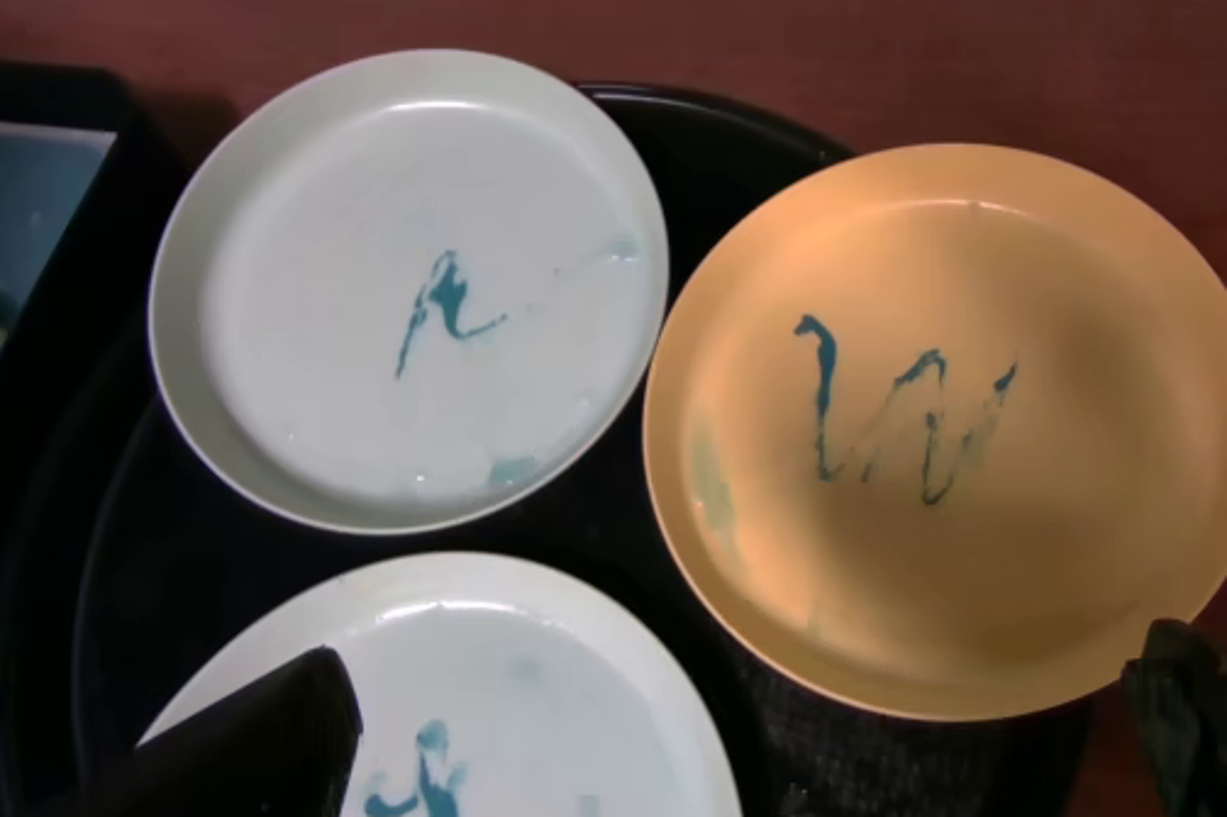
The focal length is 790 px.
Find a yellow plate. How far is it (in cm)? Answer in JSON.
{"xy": [955, 415], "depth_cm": 26.1}
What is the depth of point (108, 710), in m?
0.261
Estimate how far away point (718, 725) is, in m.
0.249
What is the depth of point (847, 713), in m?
0.248
